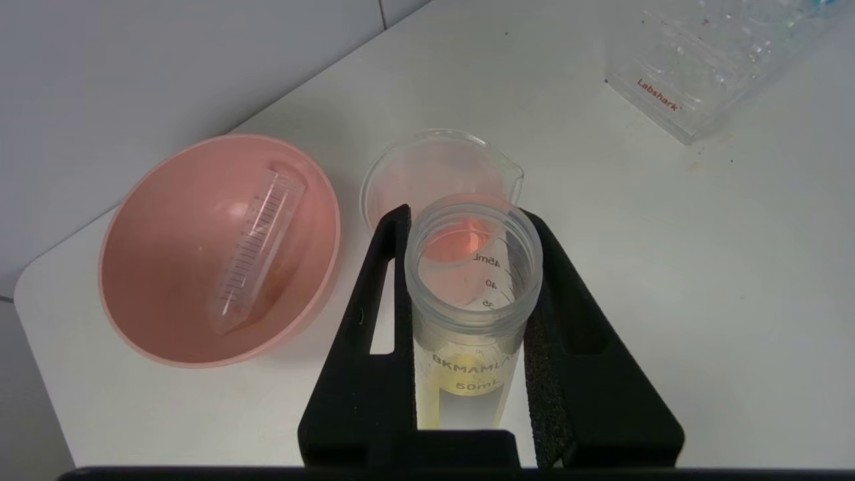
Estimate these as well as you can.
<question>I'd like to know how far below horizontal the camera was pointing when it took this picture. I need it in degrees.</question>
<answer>69°</answer>
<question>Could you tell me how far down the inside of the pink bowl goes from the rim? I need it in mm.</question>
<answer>70 millimeters</answer>
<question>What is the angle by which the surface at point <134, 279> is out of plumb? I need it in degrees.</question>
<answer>16°</answer>
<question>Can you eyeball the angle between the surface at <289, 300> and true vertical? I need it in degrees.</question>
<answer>62°</answer>
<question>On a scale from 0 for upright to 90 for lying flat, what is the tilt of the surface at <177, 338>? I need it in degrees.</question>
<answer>16°</answer>
